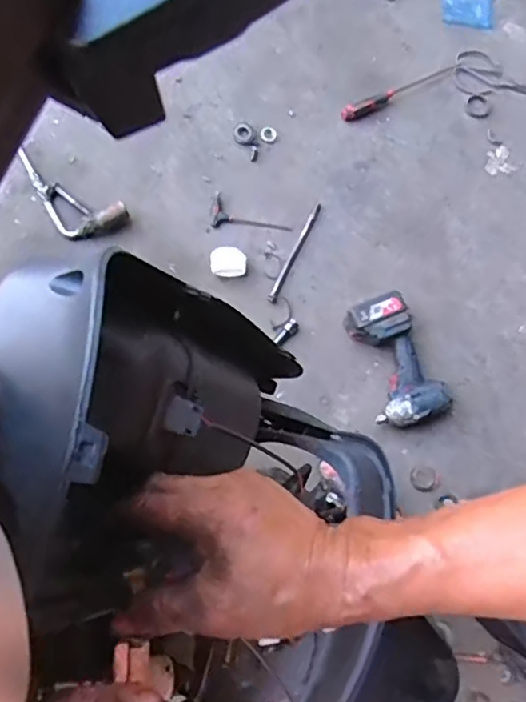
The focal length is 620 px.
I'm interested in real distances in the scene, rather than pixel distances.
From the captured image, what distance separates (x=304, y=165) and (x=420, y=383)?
20.51 inches

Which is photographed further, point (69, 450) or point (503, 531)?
point (503, 531)

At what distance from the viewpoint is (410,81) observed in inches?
53.67

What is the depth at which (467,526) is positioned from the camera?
12.15 inches

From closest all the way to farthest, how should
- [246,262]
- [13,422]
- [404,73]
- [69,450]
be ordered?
[69,450], [13,422], [246,262], [404,73]

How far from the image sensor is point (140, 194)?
1226mm

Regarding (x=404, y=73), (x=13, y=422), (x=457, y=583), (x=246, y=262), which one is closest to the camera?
(x=13, y=422)

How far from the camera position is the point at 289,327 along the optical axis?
119.4 centimetres

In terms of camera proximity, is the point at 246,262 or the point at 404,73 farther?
the point at 404,73

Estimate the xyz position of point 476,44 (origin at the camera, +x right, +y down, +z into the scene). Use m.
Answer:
(0.482, -0.691, 1.398)

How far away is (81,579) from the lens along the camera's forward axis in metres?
0.30

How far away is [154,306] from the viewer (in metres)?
0.34

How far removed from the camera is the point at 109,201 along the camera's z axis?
1.21 m

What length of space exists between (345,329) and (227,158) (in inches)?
17.33

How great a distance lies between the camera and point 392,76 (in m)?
1.37

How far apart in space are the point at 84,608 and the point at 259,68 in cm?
126.9

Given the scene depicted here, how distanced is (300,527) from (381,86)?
4.159ft

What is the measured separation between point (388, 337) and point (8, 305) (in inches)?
37.34

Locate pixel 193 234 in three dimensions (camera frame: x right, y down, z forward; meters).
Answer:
(-0.143, -0.239, 1.255)

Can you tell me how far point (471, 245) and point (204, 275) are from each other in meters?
0.55

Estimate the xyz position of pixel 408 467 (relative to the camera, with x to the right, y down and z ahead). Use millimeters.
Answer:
(276, 221, 1178)

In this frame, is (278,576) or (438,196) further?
(438,196)

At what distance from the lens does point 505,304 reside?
49.30 inches
